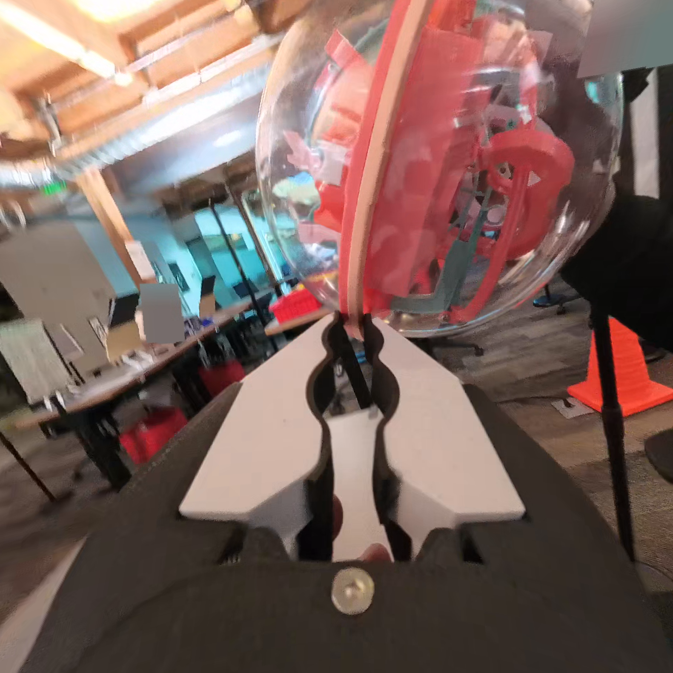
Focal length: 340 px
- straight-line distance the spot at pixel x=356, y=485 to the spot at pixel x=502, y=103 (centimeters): 56.0
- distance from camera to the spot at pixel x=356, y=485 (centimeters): 56.3
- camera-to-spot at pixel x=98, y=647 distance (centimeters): 4.4
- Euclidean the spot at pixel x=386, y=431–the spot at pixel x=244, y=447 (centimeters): 3.2
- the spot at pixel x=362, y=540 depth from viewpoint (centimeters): 45.6
